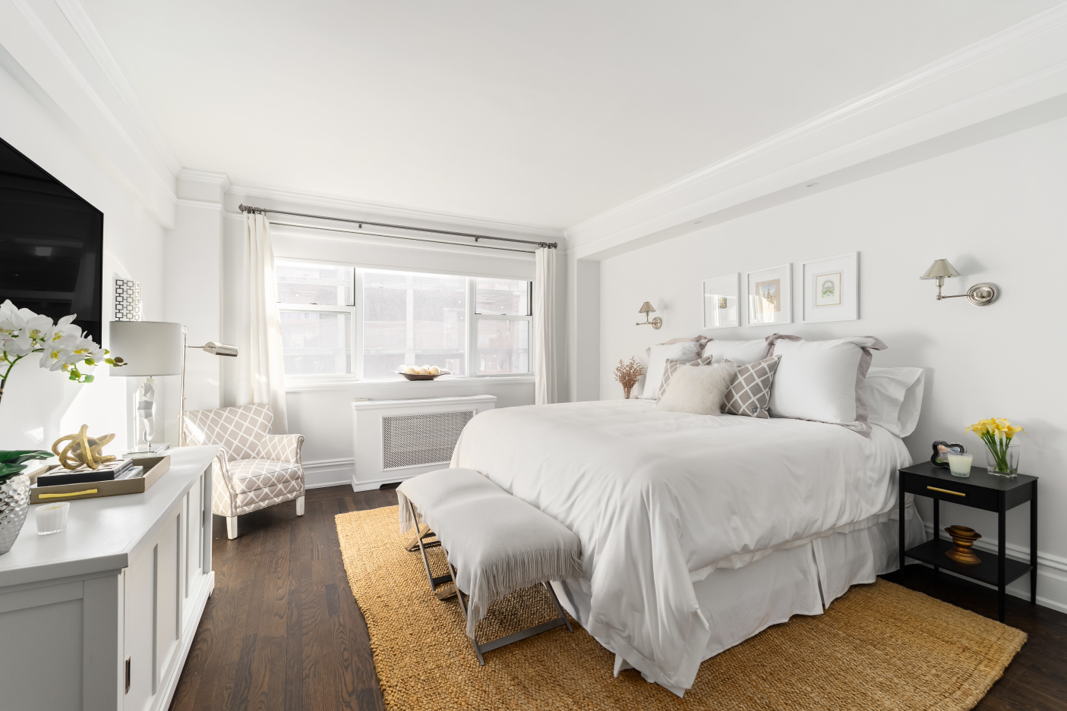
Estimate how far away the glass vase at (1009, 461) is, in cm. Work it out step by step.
Edges: (985, 457), (1019, 457)
Real size ≈ 16.5 cm
Size in the image = 1019 − 985 = 34 px
Focal length ≈ 440 px
Distance = focal length × real size ÷ size in the image = 440 × 16.5 ÷ 34 = 213.5 cm
